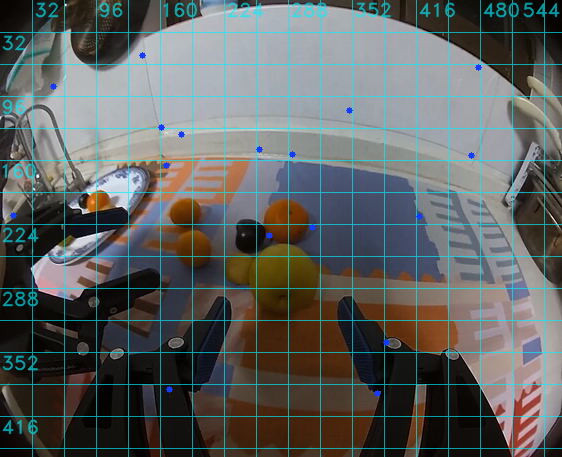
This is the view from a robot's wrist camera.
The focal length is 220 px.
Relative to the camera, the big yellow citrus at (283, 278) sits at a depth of 134 millimeters.
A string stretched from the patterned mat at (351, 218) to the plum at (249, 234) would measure 114 millimeters.
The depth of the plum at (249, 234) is 184 millimeters.
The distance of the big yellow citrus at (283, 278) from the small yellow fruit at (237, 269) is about 45 millimeters.
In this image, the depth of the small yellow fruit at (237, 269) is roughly 162 millimeters.
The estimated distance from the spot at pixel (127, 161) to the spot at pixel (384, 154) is 490 millimeters.
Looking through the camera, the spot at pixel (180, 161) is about 313 millimeters away.
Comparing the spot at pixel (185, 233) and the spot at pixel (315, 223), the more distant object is the spot at pixel (315, 223).
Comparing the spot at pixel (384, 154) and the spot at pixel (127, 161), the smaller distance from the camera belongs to the spot at pixel (384, 154).
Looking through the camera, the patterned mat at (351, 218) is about 229 millimeters away.
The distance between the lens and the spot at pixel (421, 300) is 162 millimeters.
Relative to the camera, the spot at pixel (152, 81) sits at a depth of 239 millimeters.
